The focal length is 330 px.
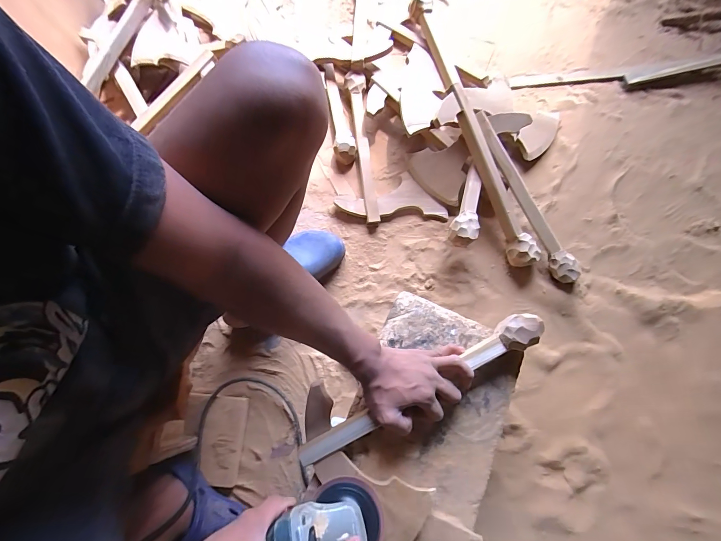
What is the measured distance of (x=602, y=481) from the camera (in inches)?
22.94

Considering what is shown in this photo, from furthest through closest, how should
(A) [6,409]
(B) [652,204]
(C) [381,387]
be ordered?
(B) [652,204] > (C) [381,387] > (A) [6,409]

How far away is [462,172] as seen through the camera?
69.9 centimetres

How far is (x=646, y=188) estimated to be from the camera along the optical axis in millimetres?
703

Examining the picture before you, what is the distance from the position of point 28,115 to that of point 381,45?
0.882m

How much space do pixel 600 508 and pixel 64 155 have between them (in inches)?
33.37

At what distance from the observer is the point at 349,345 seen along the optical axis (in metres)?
0.393

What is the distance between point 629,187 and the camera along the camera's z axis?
70.4 centimetres

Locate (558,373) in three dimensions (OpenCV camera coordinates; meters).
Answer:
(0.381, 0.197, 0.637)

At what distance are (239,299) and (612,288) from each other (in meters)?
0.717

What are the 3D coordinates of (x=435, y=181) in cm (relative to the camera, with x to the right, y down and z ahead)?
(16.1, -19.0, 71.1)

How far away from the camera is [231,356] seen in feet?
2.174

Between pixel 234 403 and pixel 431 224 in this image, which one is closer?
pixel 234 403

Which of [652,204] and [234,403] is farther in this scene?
[652,204]

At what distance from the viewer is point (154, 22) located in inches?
27.88

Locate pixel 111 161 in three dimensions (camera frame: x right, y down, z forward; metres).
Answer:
(-0.152, -0.066, 0.203)

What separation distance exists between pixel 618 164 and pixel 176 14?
3.351ft

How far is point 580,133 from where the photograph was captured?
734mm

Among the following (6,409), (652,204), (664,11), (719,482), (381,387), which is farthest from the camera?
(664,11)

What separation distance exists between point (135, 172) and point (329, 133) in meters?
0.608

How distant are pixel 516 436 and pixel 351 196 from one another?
569 mm

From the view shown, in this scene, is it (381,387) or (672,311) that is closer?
(381,387)

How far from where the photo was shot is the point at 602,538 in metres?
0.563
